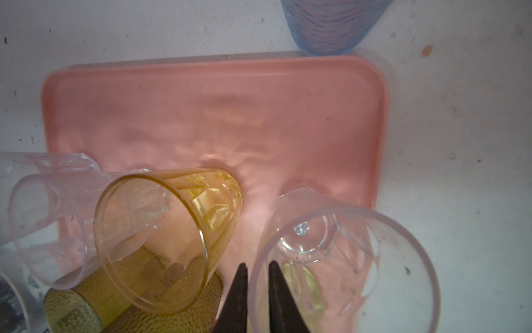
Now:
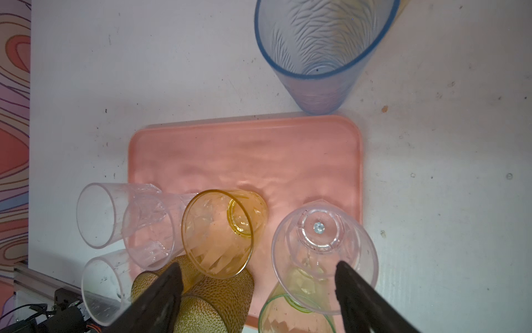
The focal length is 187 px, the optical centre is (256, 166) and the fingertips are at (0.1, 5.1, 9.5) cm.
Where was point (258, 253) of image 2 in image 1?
[229, 250]
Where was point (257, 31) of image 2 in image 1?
out of view
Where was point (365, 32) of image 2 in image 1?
out of view
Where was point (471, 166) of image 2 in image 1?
out of view
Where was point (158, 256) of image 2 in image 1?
[78, 263]
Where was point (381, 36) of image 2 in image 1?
out of view
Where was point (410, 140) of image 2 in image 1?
[458, 103]
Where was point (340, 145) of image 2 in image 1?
[352, 107]
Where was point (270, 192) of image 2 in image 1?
[246, 172]
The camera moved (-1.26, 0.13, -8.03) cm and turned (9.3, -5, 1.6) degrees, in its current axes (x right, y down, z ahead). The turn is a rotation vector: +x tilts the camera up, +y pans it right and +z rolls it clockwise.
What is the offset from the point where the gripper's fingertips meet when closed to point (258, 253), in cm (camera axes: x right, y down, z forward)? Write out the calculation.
Match in image 1: (229, 250)
Lens distortion: small
With the camera's turn undone = (229, 250) rotated by (-9.3, 5, -1.6) degrees = (247, 289)
Disparity in y = 289 - 253 = 36 px
Pixels from centre = 289 - 166 = 123 px
Depth = (focal length * move down - pixels from centre * move ahead) / disparity = (187 * 0.13 - 123 * (-8.03)) / 36 = (24.31 - (-987.69)) / 36 = 1012 / 36 = 28.1 cm
Right of the camera: about 0.3 cm
Down from the camera: about 12.2 cm
Offset = (right, down, depth) - fingertips = (0.3, 12.2, 28.1) - (0.1, 5.1, 9.5) = (0.2, 7.1, 18.6) cm
If I closed now, would that point be between the fingertips? no
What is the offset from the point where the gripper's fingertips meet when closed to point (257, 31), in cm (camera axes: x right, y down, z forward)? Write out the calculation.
Match in image 1: out of view, so can't triangulate
Depth: about 12.5 cm
Right of the camera: about 0.1 cm
Down from the camera: about -8.4 cm
Offset = (right, down, depth) - fingertips = (0.1, -8.4, 12.5) - (0.1, 5.1, 9.5) = (0.0, -13.5, 3.0) cm
If I closed now, would that point be between the fingertips? no
